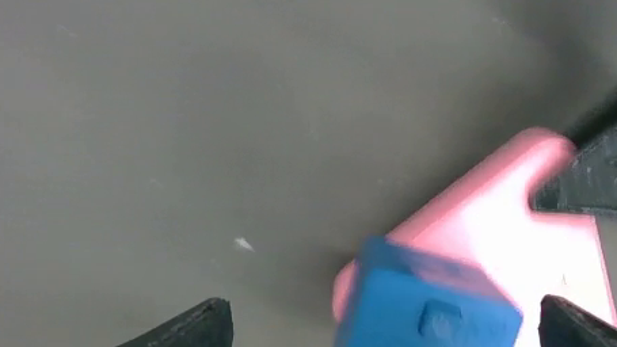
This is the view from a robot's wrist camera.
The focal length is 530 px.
Operator: Which side of centre would the blue cube at <429, 330> appear on in a copy of this photo wrongly mirrored left-to-right once, left or right? Answer in JSON.
Robot: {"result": "left"}
Operator: If a wipe transition reveals the image starting from the left edge, is the gripper revealed after or before the pink power strip at <479, 224>? Answer in JSON.
Robot: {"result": "before"}
Operator: If the photo is rotated 90 degrees clockwise, which ends up farther right: the blue cube at <429, 330> or the pink power strip at <479, 224>? Answer in JSON.
Robot: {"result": "the pink power strip"}
Operator: Camera's-eye view: which sideways move, left or right, would risk hitting the pink power strip at <479, 224>? Answer in JSON.
Robot: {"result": "right"}
